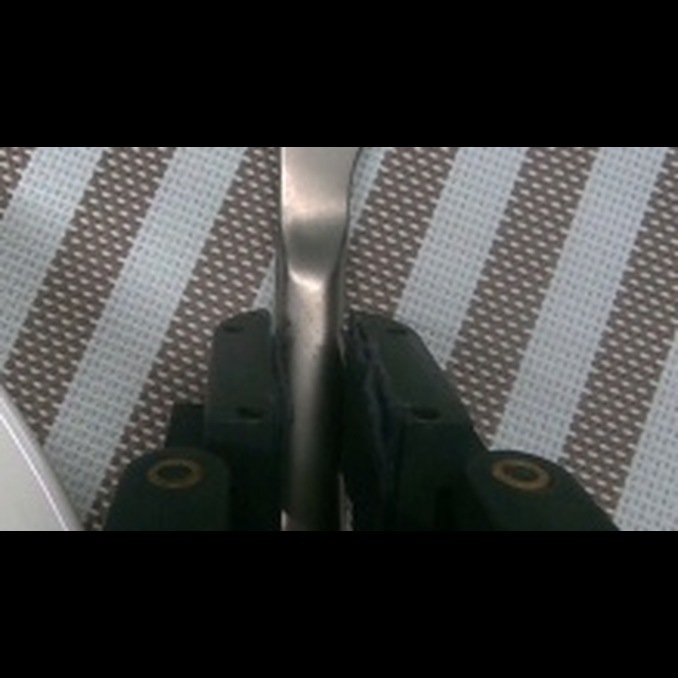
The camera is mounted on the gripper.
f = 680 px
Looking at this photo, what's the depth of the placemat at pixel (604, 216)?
The camera is 12 centimetres from the placemat at pixel (604, 216).

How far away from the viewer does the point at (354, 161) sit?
About 11 centimetres from the camera.

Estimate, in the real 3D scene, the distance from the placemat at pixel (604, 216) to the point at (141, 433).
roughly 9 centimetres

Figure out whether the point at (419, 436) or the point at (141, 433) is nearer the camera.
Should be the point at (419, 436).

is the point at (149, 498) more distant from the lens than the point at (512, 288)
no

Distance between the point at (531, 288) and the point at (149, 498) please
approx 8 centimetres

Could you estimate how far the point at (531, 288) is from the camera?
Roughly 12 centimetres from the viewpoint.

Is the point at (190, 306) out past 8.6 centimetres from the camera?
yes

